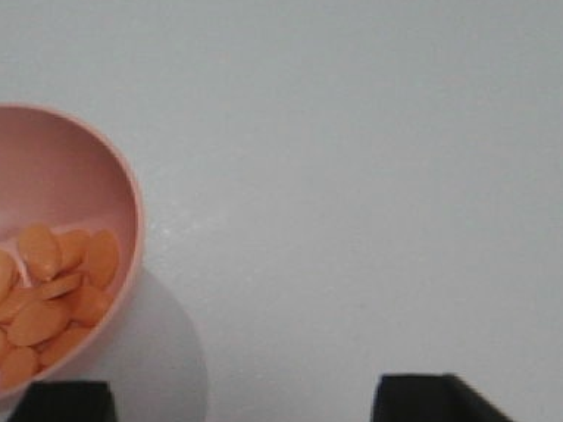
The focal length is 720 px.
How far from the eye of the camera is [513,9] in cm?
42.5

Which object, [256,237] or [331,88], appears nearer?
[256,237]

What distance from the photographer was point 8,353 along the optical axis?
293 mm

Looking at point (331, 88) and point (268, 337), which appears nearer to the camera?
point (268, 337)

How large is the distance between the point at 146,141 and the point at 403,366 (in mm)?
171

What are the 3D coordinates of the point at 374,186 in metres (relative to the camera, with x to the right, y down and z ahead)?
(0.045, -0.012, 0.358)

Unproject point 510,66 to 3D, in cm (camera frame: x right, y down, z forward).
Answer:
(12.1, -7.6, 40.0)

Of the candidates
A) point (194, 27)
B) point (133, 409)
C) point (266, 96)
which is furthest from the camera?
point (194, 27)

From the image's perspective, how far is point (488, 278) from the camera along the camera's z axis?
33.0 cm

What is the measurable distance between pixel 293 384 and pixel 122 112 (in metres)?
0.17

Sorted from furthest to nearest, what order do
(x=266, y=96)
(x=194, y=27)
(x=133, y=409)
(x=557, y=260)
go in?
1. (x=194, y=27)
2. (x=266, y=96)
3. (x=557, y=260)
4. (x=133, y=409)

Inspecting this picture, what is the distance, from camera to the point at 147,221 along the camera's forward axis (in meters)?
0.35

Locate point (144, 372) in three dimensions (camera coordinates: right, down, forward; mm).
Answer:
(-58, 69, 303)

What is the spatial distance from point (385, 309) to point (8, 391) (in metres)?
0.16

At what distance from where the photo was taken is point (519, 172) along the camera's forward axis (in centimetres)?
36.2

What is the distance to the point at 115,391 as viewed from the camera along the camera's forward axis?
298 mm

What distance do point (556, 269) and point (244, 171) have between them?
0.15 m

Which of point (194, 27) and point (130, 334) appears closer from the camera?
point (130, 334)

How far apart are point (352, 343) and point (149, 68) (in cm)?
19.3

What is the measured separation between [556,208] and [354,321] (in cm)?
11.3

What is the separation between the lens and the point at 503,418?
0.10 m

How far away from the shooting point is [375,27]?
0.42 metres

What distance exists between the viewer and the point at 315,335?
0.31 metres
